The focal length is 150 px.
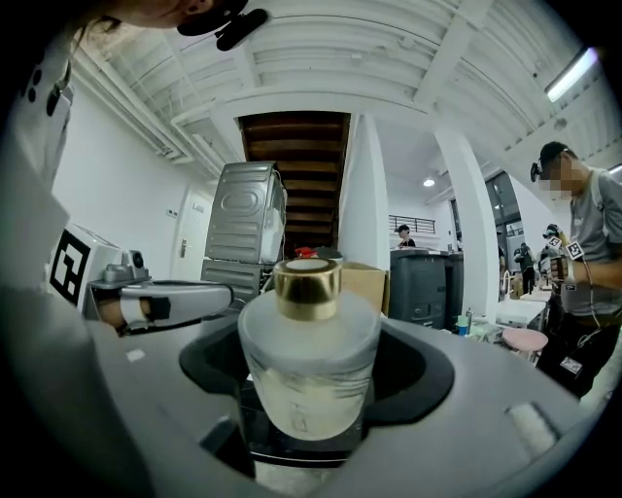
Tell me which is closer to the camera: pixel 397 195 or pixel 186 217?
pixel 186 217

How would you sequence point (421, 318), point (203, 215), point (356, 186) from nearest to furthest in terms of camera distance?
point (421, 318) → point (356, 186) → point (203, 215)

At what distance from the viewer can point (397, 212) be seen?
6.01 meters

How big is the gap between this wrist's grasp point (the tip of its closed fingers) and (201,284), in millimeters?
111

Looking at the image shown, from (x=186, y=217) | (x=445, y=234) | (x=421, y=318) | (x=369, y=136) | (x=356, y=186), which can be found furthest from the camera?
(x=445, y=234)

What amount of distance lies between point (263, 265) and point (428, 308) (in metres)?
1.32

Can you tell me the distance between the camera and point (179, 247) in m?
2.00

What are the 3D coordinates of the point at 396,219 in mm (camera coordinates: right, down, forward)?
(3676, -1214, 5992)

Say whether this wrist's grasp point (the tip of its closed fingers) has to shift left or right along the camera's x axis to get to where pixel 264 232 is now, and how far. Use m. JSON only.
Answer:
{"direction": "left", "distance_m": 0.348}

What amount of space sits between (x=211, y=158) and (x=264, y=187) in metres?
1.61

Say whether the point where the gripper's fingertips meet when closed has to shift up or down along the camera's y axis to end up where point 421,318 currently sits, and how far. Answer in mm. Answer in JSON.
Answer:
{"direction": "down", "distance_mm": 512}

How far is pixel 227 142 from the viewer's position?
150.9cm

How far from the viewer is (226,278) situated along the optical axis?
960 mm

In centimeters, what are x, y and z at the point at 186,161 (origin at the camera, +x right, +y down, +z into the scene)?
(-192.3, -127.8, 161.8)

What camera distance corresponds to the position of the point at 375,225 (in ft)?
3.20

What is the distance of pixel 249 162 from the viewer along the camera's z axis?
42.64 inches

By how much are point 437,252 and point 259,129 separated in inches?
86.52

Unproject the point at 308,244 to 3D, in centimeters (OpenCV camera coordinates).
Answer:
(-9.5, -3.8, 284.1)

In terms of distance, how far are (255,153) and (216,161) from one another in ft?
2.73

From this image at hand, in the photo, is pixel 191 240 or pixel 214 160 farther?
pixel 191 240

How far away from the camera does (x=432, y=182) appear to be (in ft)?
15.97

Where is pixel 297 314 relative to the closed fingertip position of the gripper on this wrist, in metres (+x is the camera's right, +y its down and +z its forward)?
(-0.001, -0.016, -0.032)

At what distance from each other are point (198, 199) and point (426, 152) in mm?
6314

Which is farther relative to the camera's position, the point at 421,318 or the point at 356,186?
the point at 356,186

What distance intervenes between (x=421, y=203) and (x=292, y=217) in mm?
6827

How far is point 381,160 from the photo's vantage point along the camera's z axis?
103.7cm

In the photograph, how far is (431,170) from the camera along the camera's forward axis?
14.204 feet
